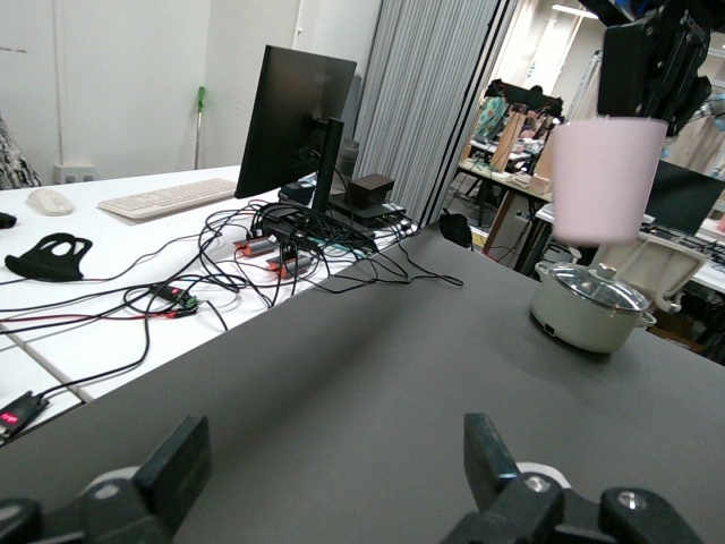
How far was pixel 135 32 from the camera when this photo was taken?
207.5cm

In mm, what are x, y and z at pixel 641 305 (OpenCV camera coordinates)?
(652, 68, 1030)

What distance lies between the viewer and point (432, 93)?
7.838 feet

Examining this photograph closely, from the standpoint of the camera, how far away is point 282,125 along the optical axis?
966 millimetres

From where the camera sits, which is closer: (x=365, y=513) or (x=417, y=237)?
(x=365, y=513)

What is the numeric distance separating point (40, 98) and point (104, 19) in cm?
45.4

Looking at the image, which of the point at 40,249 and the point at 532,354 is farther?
the point at 532,354

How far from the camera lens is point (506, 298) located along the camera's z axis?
120.9 cm

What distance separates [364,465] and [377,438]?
2.23 inches

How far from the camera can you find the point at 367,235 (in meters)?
1.27

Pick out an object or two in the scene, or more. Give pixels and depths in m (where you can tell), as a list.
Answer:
- pot (591,308): 1.000 m
- pink cup (604,181)

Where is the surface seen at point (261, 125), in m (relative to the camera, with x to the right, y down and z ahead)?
(-0.213, -0.306, 0.885)

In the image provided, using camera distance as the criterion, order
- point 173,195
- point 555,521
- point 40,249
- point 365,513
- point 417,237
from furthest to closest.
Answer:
point 417,237, point 173,195, point 40,249, point 365,513, point 555,521

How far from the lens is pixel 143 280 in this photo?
0.85 metres

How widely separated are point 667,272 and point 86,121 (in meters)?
2.74

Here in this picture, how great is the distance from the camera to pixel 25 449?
499 mm

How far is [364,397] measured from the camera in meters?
0.72

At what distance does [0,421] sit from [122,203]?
69.0 cm
